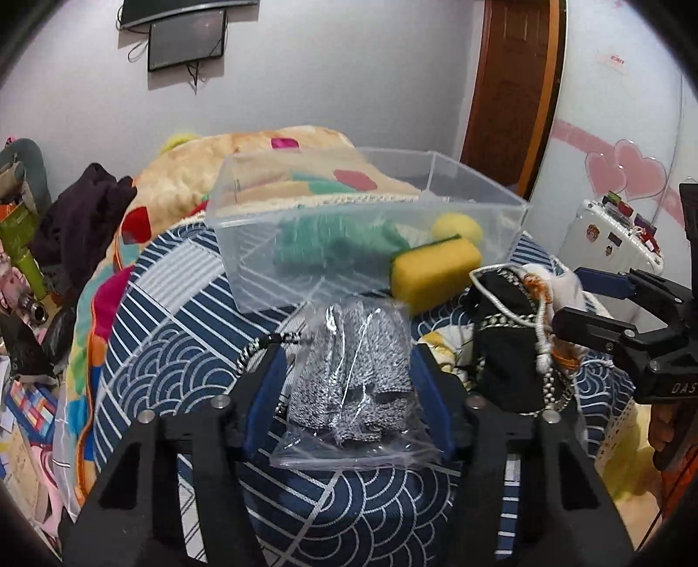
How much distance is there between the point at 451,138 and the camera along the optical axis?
1.97 metres

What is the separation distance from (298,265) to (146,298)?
13.3 centimetres

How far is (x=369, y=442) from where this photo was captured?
10.7cm

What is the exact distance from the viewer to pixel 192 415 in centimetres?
6.5

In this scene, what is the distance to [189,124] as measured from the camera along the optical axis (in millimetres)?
1038

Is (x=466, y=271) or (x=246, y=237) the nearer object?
(x=246, y=237)

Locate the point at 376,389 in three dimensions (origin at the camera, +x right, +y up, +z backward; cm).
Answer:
(1.2, -5.0, -11.6)

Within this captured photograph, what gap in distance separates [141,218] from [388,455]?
0.62 meters

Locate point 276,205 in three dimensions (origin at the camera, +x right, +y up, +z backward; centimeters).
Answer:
(-8.8, 9.3, -30.7)

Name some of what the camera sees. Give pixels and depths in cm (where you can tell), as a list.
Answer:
- bagged grey knit (353, 384): 11.8 cm
- clear bin (306, 244)

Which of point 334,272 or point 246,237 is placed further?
point 334,272

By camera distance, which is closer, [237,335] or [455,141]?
[237,335]

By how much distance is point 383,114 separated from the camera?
1.56 meters

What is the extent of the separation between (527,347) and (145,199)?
2.270 feet

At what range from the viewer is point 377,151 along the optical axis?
28.0cm

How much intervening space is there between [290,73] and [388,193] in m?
1.34

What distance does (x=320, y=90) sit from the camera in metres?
1.27

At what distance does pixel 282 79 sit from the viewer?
1.12m
